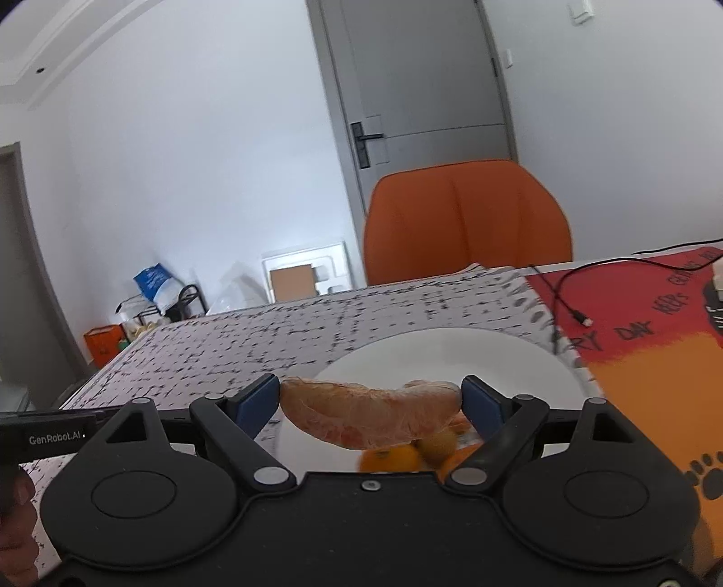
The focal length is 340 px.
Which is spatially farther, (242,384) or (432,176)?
(432,176)

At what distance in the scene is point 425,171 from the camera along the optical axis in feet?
2.438

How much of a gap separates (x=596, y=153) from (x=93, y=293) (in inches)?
117.65

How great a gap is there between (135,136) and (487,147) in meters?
1.984

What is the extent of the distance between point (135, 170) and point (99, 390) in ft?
5.932

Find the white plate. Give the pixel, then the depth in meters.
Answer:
[451, 357], 0.273 meters

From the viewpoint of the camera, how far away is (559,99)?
910mm

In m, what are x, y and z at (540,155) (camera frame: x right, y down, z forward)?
(0.721, -0.614, 1.224)

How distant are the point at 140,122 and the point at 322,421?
7.124ft

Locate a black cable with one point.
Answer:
(556, 294)

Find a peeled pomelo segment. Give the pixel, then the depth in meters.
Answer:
[370, 417], 0.114 meters

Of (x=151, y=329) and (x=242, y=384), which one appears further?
(x=151, y=329)

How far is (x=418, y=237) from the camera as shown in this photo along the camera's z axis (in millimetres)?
704

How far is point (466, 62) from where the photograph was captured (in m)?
1.306

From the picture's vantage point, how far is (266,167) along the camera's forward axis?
1.569 metres

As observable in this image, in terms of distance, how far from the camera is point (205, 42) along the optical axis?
1.269 metres

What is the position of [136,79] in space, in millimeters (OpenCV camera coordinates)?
(-1408, -1311, 1320)

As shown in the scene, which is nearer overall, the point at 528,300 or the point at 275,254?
the point at 528,300

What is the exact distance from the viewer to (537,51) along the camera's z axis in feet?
2.980

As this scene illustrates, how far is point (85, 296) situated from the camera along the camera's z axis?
188.5 centimetres
